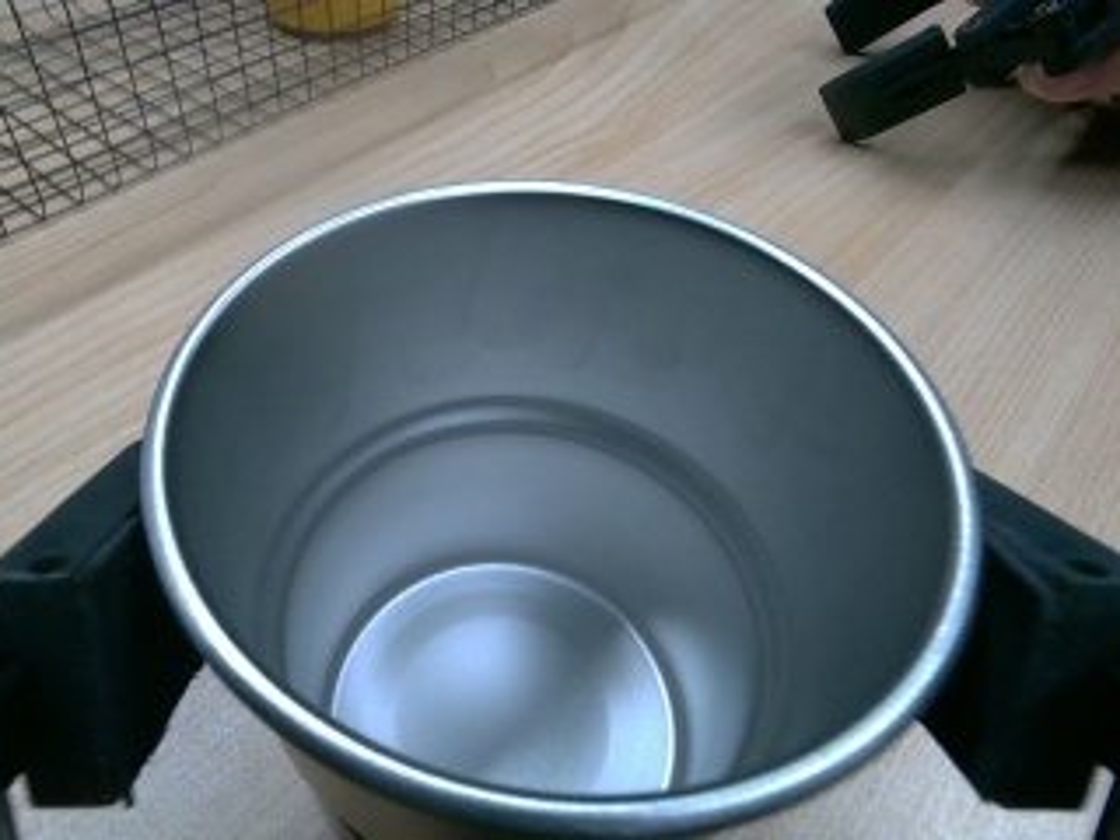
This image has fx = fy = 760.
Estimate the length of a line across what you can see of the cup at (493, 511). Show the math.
Actual size ≈ 7.0 cm
Edges: (145, 511), (978, 511)
Apparent size = 978 − 145 = 833 px
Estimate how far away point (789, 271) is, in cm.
8.2
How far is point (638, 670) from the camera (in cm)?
11.5
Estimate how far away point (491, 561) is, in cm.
12.6
